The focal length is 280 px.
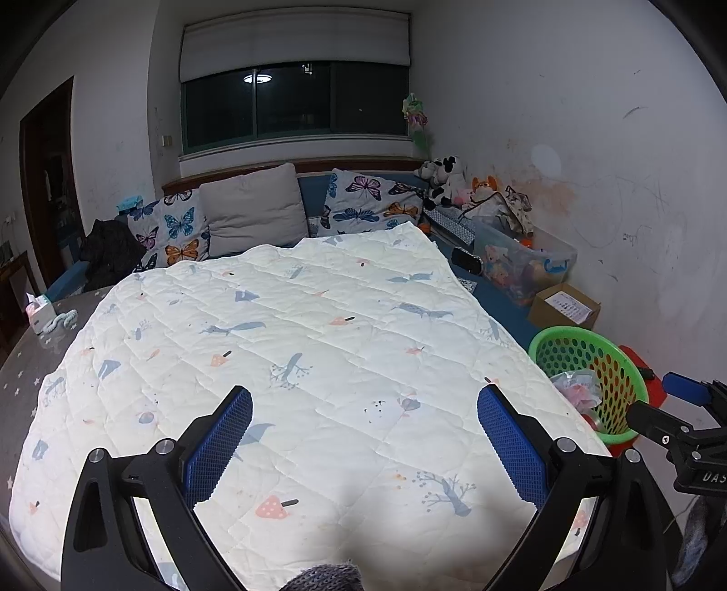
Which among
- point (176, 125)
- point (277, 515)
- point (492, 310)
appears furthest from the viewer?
point (176, 125)

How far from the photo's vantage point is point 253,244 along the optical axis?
1447 millimetres

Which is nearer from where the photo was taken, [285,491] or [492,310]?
[285,491]

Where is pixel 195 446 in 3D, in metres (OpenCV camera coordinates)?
(-0.050, 0.041, 0.065)

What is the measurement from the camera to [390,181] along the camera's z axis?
1588 mm

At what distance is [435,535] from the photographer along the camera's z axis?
0.538 ft

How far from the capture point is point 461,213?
1414mm

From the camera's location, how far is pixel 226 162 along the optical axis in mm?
1897

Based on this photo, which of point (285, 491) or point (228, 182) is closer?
point (285, 491)

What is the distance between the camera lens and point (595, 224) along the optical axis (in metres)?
0.773

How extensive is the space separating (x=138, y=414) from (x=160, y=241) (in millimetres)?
1511

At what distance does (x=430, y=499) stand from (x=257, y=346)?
0.914ft

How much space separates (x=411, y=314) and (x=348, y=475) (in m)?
0.258

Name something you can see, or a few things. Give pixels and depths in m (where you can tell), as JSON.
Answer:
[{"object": "white quilted blanket", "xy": [296, 346], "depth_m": 0.357}, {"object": "wrappers", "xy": [575, 387], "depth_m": 0.431}, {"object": "tissue box", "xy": [39, 309]}]

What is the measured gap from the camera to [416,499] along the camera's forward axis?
194 mm

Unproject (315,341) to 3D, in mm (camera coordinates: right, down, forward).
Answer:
(-63, 42, 365)

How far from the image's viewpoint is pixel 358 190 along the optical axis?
1.535m

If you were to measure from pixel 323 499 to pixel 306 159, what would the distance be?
230.6 cm
